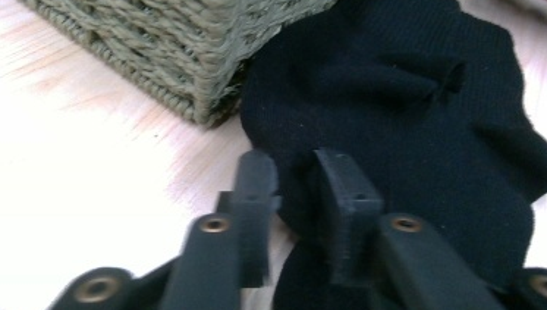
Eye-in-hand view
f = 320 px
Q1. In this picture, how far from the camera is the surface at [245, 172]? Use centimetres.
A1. 9

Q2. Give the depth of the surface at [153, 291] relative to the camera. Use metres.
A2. 0.06

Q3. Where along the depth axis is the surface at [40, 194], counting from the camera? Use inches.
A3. 4

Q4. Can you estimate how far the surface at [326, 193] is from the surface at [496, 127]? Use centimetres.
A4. 14

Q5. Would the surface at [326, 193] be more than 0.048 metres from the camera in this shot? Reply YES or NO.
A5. YES

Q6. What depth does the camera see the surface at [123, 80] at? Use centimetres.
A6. 13

